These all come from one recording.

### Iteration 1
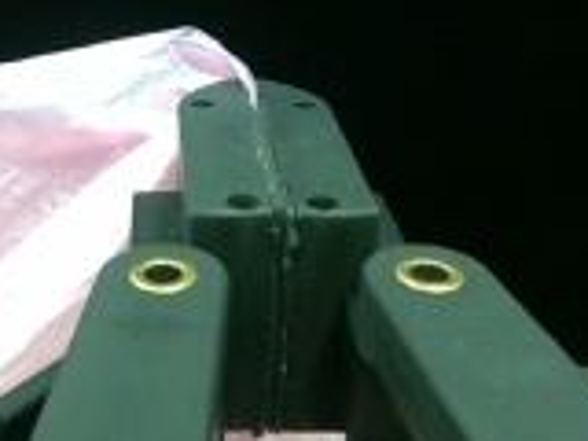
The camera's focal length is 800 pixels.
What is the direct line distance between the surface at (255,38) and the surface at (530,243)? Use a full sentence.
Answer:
The actual distance between the surface at (255,38) and the surface at (530,243) is close to 0.58 meters.
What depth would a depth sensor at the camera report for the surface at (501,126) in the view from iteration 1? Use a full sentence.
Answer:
From the lens, the surface at (501,126) in the view from iteration 1 is about 1.31 meters away.
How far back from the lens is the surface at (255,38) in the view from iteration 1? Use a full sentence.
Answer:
Along the camera's viewing axis, the surface at (255,38) in the view from iteration 1 is 1.26 meters out.

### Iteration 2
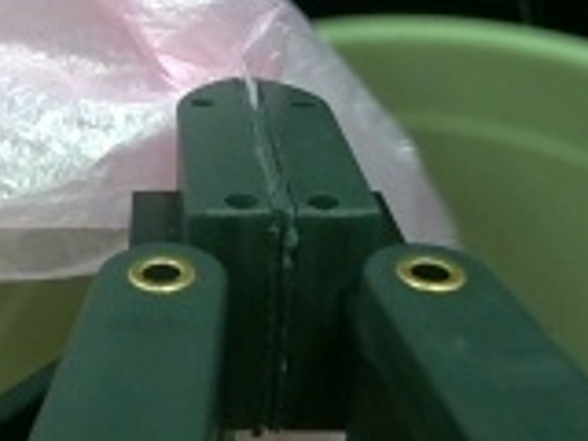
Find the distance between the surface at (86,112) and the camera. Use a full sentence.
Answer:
From where the picture was taken, the surface at (86,112) is about 0.16 meters away.

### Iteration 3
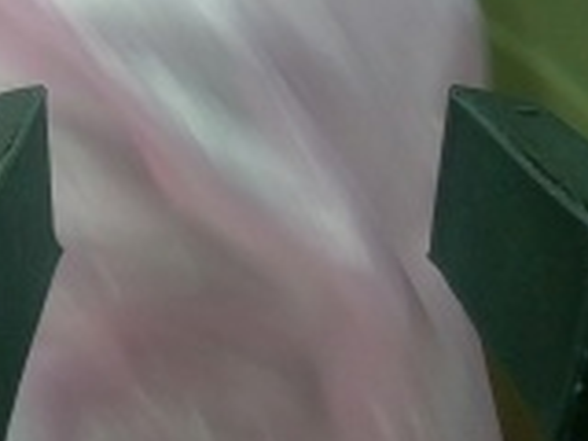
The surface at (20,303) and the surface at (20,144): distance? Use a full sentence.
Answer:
Measured point to point, the surface at (20,303) and the surface at (20,144) are 0.02 meters apart.
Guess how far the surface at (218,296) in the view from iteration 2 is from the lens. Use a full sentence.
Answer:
From the lens, the surface at (218,296) in the view from iteration 2 is about 0.07 meters away.
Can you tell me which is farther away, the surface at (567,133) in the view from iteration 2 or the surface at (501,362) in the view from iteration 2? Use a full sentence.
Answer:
Of the surface at (567,133) in the view from iteration 2 and the surface at (501,362) in the view from iteration 2, the more distant from the viewpoint is the surface at (567,133) in the view from iteration 2.
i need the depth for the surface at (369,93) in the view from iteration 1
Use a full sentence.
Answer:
Measured from the camera, the surface at (369,93) in the view from iteration 1 is 1.29 meters away.
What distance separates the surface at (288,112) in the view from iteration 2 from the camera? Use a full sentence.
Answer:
The surface at (288,112) in the view from iteration 2 sits 0.12 meters from the camera.
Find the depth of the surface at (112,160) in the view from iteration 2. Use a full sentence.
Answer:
The depth at the surface at (112,160) in the view from iteration 2 is 0.15 meters.
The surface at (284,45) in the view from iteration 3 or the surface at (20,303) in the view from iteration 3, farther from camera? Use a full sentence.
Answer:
Depth comparison of the surface at (284,45) in the view from iteration 3 and the surface at (20,303) in the view from iteration 3: the farther is the surface at (284,45) in the view from iteration 3.
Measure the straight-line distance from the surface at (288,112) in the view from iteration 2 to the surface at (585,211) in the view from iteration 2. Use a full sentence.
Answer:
The vector from the surface at (288,112) in the view from iteration 2 to the surface at (585,211) in the view from iteration 2 has a length of 0.15 meters.
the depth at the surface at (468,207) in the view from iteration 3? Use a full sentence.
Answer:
The z-distance from the camera to the surface at (468,207) in the view from iteration 3 is 0.11 meters.
